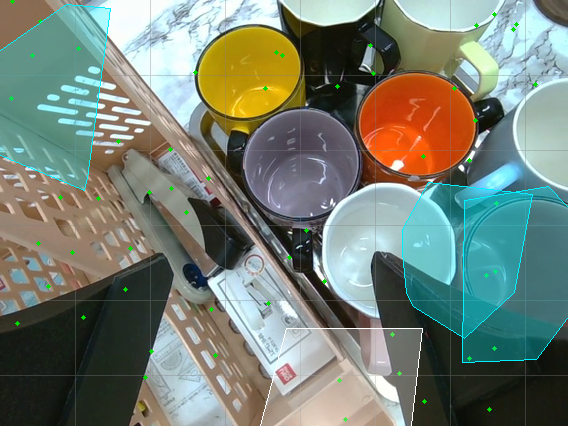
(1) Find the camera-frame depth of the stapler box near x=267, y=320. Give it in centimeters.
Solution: About 28.0 centimetres.
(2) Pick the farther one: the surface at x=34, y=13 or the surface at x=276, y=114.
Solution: The surface at x=276, y=114.
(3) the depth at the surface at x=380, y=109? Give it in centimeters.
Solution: About 29.7 centimetres.
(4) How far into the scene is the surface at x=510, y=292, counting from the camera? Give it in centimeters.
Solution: About 28.8 centimetres.
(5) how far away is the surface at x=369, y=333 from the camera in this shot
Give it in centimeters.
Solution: About 21.9 centimetres.
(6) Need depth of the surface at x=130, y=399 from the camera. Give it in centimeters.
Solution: About 11.1 centimetres.
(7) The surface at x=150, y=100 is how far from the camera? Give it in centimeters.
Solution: About 21.0 centimetres.
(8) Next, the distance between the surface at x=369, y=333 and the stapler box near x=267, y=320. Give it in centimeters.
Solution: About 9.2 centimetres.
